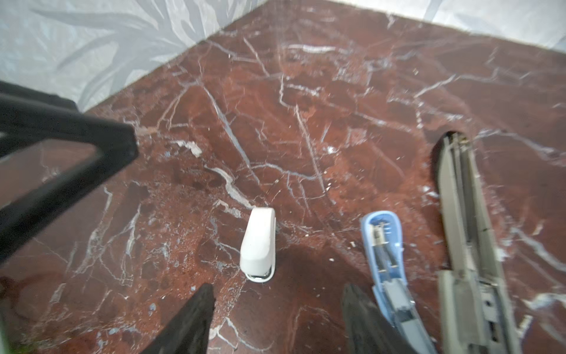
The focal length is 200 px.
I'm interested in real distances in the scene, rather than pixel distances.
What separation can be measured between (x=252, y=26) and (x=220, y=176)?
1.203 feet

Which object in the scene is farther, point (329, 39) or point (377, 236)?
point (329, 39)

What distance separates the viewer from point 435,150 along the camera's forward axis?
8.85 inches

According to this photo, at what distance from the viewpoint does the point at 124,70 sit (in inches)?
16.02

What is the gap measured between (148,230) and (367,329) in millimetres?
229

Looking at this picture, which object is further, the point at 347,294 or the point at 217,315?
the point at 217,315

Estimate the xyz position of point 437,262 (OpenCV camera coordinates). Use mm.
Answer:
(145, 71, 178)

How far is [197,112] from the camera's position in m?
0.31

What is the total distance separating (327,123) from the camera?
275 millimetres

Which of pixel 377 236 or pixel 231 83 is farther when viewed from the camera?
pixel 231 83

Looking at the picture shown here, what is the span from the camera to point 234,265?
0.636ft

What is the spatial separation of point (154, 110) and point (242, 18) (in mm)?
308

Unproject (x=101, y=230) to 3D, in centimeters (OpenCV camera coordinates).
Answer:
(-19.7, 5.5, 22.5)

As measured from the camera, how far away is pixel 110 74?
39.4 centimetres

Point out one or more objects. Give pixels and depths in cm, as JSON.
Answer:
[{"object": "light blue stapler", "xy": [385, 254], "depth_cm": 16.5}, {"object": "small white stapler", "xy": [258, 248], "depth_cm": 16.2}, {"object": "long grey stapler", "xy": [465, 214], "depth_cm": 17.3}]

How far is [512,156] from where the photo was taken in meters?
0.22

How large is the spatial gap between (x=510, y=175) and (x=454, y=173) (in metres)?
0.08

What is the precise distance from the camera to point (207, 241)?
0.21 metres
